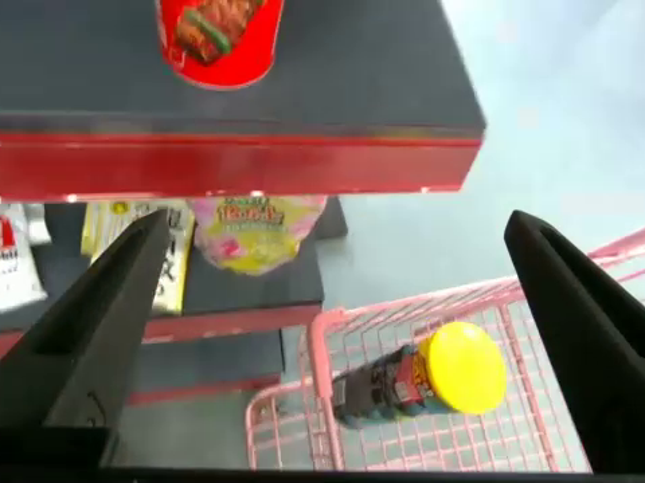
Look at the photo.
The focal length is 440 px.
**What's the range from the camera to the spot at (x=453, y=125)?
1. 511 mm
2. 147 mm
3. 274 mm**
3

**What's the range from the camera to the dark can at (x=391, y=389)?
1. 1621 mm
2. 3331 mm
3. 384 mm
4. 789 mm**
3

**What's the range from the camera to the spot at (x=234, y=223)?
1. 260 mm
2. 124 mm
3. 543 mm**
3

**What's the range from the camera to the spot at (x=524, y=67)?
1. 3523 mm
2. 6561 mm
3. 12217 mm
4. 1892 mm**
4

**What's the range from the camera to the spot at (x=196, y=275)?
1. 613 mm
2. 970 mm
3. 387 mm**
1

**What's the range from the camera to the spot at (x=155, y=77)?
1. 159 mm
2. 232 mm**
2

